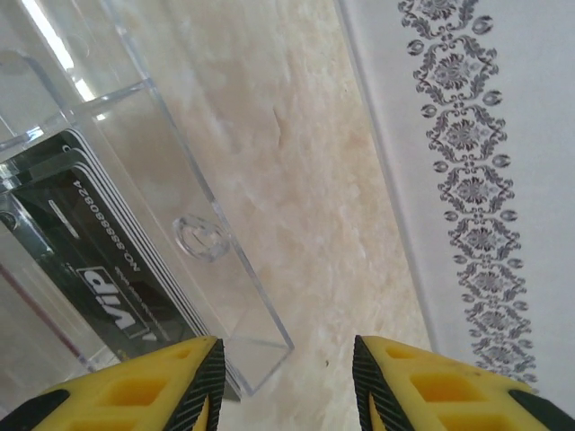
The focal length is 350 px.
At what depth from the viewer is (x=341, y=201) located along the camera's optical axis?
12.32 inches

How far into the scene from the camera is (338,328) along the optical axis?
0.311 m

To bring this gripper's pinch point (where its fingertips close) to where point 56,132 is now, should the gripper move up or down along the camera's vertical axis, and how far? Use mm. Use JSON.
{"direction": "up", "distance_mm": 55}

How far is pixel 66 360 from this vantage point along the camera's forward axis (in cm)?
16.2

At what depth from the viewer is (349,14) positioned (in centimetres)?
31.5

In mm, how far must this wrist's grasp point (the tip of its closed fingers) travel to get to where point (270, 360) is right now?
175

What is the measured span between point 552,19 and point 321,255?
0.799ft

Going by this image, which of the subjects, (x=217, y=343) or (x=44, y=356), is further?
(x=44, y=356)

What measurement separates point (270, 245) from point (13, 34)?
17.6cm

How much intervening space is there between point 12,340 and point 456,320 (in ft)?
1.518

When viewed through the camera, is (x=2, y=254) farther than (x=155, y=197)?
No

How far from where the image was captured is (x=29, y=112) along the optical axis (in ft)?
0.495

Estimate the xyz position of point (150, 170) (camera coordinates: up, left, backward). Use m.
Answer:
(0.027, 0.074, -0.190)

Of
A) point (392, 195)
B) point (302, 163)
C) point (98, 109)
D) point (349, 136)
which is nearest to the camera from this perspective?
point (98, 109)

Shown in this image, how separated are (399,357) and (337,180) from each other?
9.47 inches

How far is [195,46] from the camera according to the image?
0.681 ft

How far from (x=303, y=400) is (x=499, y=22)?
336 millimetres

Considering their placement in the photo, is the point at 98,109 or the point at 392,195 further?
the point at 392,195

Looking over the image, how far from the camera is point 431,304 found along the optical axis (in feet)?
1.481

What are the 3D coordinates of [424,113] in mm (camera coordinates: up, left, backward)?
(103, -134, -344)

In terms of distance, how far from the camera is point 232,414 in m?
0.231

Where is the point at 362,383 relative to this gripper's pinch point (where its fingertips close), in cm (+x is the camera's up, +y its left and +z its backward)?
(-0.5, -1.8, 0.8)

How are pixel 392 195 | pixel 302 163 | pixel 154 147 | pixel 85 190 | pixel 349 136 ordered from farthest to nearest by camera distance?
pixel 392 195 → pixel 349 136 → pixel 302 163 → pixel 154 147 → pixel 85 190

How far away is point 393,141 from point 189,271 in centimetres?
25.6

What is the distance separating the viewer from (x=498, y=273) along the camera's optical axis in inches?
15.24

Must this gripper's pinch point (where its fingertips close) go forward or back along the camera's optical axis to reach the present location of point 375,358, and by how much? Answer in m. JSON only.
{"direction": "back", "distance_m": 0.018}

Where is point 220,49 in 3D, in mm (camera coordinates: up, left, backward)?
(106, 42, -220)
